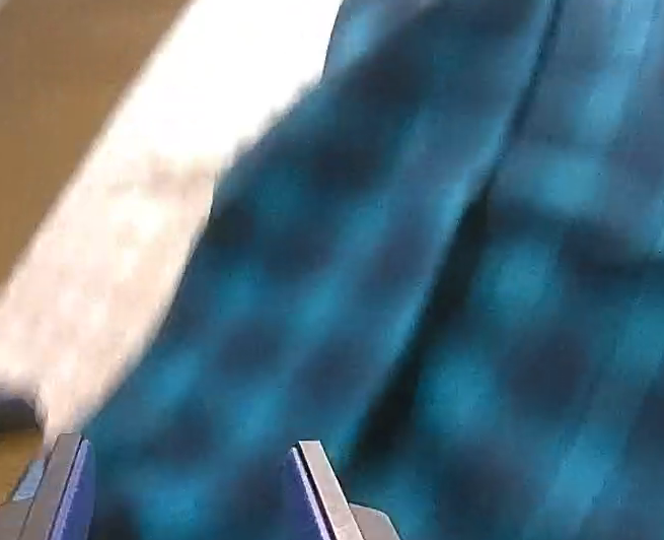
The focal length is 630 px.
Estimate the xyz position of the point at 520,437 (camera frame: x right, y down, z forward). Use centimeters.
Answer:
(7.5, 6.2, 22.7)

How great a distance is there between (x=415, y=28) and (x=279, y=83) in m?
0.13

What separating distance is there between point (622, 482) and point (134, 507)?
0.21 meters

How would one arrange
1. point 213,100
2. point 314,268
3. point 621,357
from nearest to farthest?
point 621,357 < point 314,268 < point 213,100

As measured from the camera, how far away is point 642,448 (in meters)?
0.21

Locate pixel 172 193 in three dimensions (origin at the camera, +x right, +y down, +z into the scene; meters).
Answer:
(-0.115, -0.056, 0.441)

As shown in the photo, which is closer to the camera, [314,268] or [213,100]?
[314,268]

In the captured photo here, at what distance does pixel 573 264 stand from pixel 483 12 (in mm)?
180

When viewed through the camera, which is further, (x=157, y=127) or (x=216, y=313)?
(x=157, y=127)

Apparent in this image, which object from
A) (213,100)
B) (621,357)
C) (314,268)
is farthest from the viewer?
(213,100)

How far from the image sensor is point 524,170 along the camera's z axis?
289 millimetres

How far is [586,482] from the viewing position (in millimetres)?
206

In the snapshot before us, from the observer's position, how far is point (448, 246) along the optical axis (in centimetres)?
28.1

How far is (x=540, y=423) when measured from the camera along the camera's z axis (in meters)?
0.23

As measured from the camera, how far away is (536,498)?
0.21 meters

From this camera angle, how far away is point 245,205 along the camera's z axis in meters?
0.35

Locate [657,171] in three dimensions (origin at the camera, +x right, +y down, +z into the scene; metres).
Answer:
(0.157, -0.046, 0.265)

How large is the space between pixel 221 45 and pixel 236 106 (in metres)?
0.11

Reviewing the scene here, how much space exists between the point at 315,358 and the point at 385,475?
0.06 metres

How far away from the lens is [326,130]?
1.141 ft

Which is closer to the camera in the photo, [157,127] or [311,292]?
[311,292]

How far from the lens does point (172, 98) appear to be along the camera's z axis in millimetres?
523

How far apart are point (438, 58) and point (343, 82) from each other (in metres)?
0.06
